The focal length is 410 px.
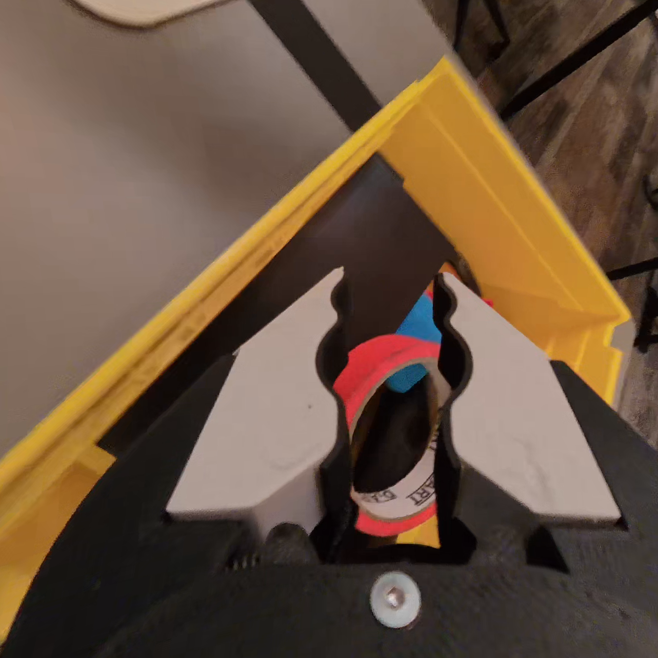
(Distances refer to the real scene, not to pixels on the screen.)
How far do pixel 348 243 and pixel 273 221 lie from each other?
69 mm

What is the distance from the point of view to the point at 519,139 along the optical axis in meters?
1.667

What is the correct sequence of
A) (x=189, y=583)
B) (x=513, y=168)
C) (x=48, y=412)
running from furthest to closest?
1. (x=513, y=168)
2. (x=48, y=412)
3. (x=189, y=583)

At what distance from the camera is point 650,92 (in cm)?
260.8

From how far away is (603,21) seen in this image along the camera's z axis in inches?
93.99

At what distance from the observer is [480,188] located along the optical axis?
0.253 m

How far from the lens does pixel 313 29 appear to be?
0.311m

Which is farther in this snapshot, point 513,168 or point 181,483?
point 513,168

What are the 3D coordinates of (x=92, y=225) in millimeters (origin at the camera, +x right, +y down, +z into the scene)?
(-112, -51, 222)

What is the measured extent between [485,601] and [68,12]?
1.021 ft

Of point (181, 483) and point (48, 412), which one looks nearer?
point (181, 483)

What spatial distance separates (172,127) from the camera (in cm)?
24.8

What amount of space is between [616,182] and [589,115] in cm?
40.5

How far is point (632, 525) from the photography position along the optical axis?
56 millimetres

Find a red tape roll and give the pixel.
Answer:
(381, 361)

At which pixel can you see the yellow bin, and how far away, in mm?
(487, 196), 255 mm

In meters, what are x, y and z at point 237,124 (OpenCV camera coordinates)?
(-0.054, -0.129, 0.267)

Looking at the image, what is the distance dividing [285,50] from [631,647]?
0.351 metres

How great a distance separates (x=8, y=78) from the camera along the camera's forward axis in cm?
21.8
